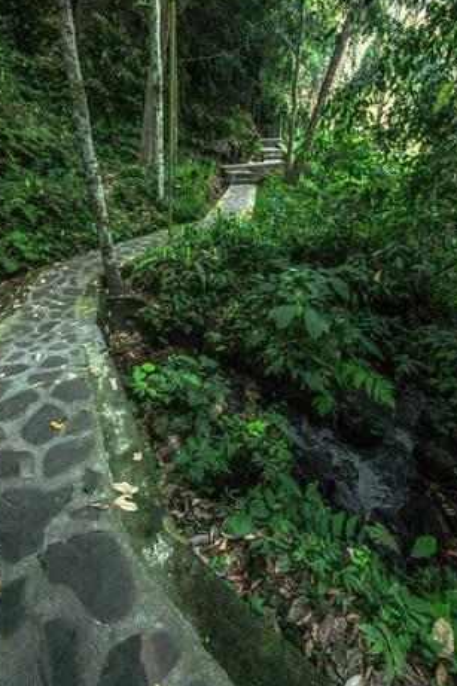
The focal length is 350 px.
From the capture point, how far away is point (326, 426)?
4191 mm

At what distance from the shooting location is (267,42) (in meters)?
12.6

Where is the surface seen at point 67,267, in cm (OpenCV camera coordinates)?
(-281, -134, 574)

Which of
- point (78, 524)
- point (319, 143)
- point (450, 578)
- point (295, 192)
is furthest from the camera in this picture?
point (295, 192)

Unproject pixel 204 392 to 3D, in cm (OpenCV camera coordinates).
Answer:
(-23, 42, 314)

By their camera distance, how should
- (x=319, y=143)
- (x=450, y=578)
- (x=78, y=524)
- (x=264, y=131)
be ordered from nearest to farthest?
1. (x=78, y=524)
2. (x=450, y=578)
3. (x=319, y=143)
4. (x=264, y=131)

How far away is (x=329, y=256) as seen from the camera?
503cm

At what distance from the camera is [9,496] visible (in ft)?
7.22

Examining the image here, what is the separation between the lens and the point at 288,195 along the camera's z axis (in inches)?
288

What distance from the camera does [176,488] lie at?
269 cm

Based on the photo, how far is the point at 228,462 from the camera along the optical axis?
2811 millimetres

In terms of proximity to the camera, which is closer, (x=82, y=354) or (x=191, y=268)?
(x=82, y=354)

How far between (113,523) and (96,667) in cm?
63

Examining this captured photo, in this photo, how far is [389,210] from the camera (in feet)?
15.9

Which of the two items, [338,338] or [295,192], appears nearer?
[338,338]

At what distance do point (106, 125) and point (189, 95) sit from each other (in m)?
4.39

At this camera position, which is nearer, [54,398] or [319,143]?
[54,398]

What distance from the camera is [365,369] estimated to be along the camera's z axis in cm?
345

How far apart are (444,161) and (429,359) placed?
7.50 feet

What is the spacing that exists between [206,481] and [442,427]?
277 centimetres

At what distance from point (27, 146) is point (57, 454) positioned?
24.8ft

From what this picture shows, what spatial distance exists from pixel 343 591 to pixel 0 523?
78.4 inches

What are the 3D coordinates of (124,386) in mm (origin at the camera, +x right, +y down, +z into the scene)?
(-1004, 392, 3286)
